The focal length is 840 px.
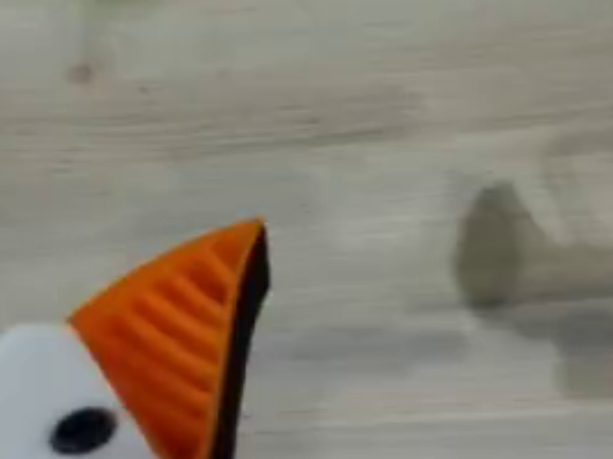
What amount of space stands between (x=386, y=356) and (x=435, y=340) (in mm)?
27

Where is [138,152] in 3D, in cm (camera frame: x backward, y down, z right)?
(-47.7, -4.2, -8.8)

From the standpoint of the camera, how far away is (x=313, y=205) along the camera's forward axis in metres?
0.448

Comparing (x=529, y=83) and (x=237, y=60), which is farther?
(x=237, y=60)

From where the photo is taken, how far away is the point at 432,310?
1.412 ft

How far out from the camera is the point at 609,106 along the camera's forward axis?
1.309ft

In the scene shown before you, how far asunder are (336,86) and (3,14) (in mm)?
193

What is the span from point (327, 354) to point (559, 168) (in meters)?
0.155

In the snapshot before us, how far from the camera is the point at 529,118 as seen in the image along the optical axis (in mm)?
411

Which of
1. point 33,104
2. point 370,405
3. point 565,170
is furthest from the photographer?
point 33,104

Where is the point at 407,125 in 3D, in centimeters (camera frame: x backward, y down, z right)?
(-43.1, -5.4, 5.2)

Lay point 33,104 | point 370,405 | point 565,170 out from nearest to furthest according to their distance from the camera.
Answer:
point 565,170, point 370,405, point 33,104

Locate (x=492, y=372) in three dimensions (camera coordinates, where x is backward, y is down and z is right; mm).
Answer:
(-422, 74, 95)

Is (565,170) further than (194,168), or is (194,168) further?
(194,168)

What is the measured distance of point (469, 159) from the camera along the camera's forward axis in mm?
422

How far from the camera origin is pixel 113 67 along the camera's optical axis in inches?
18.88

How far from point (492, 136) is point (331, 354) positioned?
14.2 cm

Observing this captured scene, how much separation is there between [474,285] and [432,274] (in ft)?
0.073

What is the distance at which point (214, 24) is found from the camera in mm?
461

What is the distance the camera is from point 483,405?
42.4 cm

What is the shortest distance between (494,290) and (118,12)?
0.827ft

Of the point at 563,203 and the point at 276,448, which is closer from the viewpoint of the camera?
the point at 563,203

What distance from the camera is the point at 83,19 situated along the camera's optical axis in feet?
1.587
